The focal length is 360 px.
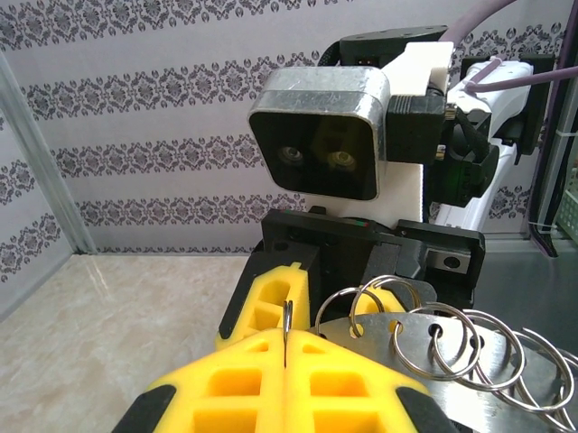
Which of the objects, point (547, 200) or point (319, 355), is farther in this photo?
point (547, 200)

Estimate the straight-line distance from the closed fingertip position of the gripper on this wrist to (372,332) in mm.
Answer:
37

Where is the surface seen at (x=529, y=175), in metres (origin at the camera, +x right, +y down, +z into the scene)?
(0.443, -0.079, 0.631)

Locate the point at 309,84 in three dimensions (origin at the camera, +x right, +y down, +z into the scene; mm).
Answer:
(8, -43, 111)

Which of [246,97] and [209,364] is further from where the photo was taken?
[246,97]

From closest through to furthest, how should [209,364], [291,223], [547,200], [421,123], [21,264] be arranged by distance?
1. [209,364]
2. [421,123]
3. [291,223]
4. [547,200]
5. [21,264]

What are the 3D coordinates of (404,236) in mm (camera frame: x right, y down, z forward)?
(53, 8, 155)

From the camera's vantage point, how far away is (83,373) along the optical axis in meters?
0.539

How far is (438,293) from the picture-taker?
5.97 inches

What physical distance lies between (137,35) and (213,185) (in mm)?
308

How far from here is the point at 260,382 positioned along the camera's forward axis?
0.071m

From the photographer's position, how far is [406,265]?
13.2 cm

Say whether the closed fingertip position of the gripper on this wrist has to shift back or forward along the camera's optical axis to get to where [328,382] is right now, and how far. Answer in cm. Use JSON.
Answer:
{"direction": "back", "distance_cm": 2.0}

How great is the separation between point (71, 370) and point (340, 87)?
623 millimetres

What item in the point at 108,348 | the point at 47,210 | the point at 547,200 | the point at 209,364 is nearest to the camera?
the point at 209,364

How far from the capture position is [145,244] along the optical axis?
88.3 cm

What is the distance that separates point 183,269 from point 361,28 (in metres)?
0.556

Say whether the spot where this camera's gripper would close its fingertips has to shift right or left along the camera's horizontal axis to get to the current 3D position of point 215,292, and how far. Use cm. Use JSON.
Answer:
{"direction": "left", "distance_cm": 12.7}

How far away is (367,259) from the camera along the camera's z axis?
0.486 feet

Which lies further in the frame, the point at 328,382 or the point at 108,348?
the point at 108,348

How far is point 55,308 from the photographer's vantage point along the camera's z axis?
678 millimetres

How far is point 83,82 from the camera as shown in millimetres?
688

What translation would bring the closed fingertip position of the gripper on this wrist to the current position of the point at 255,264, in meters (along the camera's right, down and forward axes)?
(-0.012, -0.016, 0.050)

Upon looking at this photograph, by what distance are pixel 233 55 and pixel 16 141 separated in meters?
0.513

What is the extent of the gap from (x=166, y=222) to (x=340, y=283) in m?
0.739

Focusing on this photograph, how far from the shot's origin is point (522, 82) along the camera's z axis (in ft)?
1.121

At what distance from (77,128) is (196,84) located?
0.972ft
